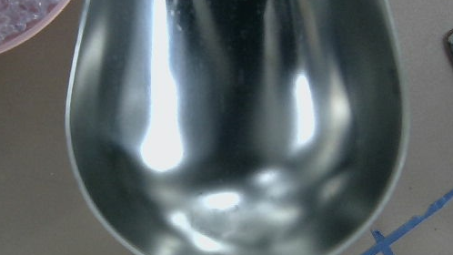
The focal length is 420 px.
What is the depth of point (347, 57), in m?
0.159
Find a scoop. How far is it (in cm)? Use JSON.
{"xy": [236, 117], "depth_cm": 15.8}
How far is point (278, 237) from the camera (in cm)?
14.1
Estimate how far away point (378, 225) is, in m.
0.416
